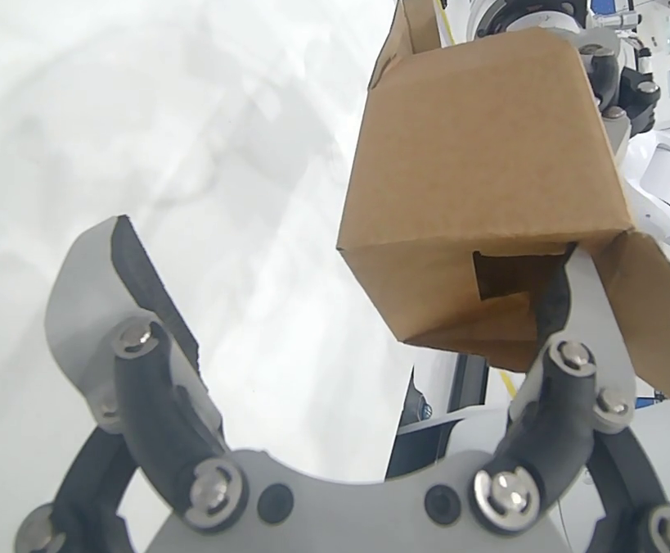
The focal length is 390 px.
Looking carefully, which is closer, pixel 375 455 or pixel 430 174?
pixel 430 174

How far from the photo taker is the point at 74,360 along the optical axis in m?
0.079

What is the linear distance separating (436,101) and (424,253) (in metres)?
0.061

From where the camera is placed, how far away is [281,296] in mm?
342

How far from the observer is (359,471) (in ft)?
1.393

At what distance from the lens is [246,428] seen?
304mm

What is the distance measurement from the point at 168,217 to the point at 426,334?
0.598ft

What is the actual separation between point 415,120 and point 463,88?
0.073 feet

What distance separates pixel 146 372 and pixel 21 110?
19.7 cm

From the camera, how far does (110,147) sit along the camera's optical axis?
227 millimetres

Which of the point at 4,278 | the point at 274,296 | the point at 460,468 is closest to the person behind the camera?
the point at 460,468

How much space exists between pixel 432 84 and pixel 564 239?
0.081m

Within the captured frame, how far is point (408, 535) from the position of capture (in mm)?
58

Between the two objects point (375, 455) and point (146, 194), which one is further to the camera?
point (375, 455)

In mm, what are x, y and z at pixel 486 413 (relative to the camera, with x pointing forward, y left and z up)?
(669, -255, -230)

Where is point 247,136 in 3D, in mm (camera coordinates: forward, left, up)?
(314, 72, 114)

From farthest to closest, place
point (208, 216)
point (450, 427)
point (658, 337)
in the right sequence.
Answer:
point (450, 427)
point (208, 216)
point (658, 337)

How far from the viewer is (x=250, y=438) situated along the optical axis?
0.307m

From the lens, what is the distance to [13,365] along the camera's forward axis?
0.189m

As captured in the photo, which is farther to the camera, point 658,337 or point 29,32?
point 29,32

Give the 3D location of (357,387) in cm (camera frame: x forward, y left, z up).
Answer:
(43.1, -2.4, -11.6)

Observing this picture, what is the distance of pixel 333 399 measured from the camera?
0.396 metres

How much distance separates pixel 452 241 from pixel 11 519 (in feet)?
0.742
